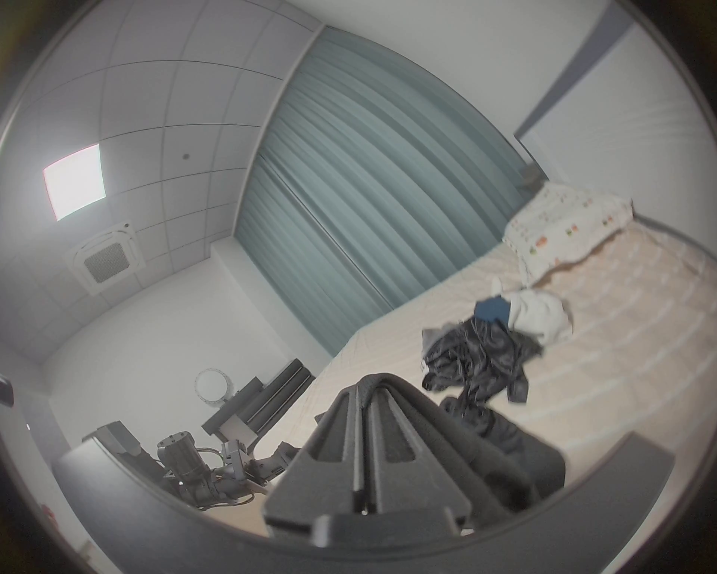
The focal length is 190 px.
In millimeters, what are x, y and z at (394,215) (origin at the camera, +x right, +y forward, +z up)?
(315, 1603, 630)

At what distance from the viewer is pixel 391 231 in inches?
66.34

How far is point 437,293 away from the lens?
3.965ft

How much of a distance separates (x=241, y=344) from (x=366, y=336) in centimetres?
225.7

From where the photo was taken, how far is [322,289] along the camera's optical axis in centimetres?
249.8

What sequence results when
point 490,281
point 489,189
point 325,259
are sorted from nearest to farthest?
point 490,281
point 489,189
point 325,259

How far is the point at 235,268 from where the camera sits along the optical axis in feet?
9.344

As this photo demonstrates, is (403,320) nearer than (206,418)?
Yes

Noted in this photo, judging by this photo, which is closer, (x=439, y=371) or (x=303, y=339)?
(x=439, y=371)

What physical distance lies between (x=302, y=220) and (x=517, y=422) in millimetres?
2345

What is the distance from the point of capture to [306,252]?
7.633 feet

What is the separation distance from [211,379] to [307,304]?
184.8 cm

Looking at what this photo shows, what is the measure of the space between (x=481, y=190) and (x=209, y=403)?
12.863 feet

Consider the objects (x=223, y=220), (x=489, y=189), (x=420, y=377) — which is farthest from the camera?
(x=223, y=220)

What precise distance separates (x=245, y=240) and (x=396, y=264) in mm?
2594

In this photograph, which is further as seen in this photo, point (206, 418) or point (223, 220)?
point (223, 220)

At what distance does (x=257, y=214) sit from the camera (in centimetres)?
249.1

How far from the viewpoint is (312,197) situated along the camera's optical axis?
192.7 centimetres

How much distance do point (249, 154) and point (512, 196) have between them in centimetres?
284.7

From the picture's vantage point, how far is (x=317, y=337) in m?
3.100

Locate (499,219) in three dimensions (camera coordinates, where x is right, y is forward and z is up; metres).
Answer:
(1.059, 1.202, 0.510)

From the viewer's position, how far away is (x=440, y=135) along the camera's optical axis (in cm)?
113.6

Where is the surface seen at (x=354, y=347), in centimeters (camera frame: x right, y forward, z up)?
(-3.1, 157.5, -49.5)
